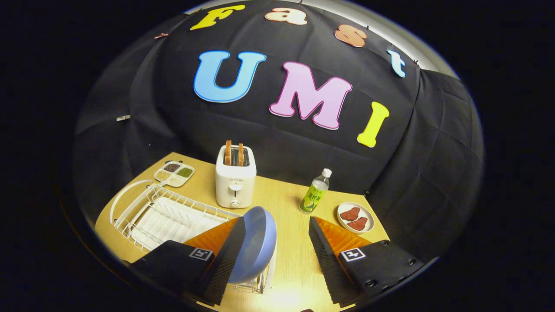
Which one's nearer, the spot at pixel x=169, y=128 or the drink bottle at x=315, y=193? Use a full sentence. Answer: Of the drink bottle at x=315, y=193 and the spot at pixel x=169, y=128, the one nearer the lens is the drink bottle at x=315, y=193.
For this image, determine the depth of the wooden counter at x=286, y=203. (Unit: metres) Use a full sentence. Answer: Measured from the camera, the wooden counter at x=286, y=203 is 0.530 m away.
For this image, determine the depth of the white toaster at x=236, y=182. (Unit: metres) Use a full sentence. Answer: The white toaster at x=236, y=182 appears at a camera distance of 0.373 m.
